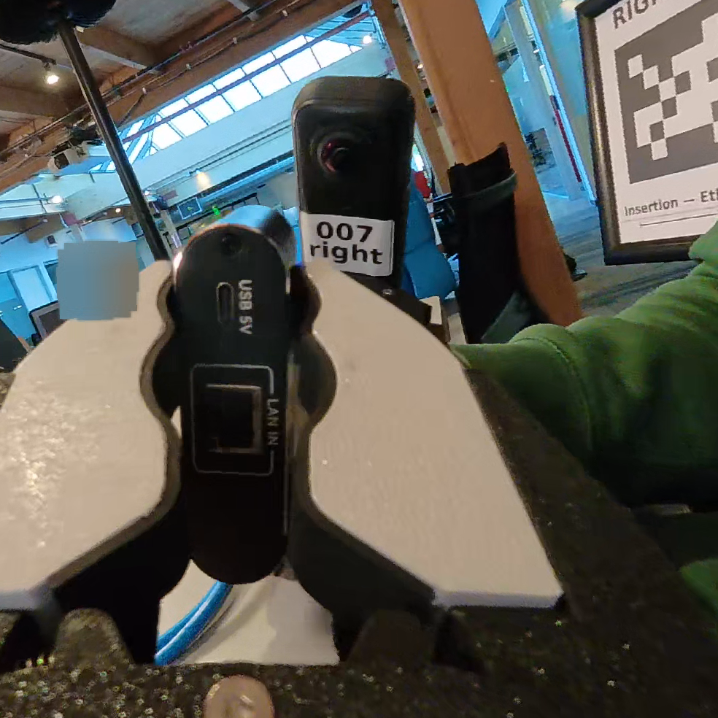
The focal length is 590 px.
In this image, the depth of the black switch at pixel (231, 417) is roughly 0.114 m.
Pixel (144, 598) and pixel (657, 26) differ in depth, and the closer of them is pixel (144, 598).
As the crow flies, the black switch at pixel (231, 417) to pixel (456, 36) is 1.838 m.
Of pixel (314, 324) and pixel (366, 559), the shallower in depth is pixel (366, 559).
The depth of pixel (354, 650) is 0.061 m.
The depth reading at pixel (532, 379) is 0.326 m.
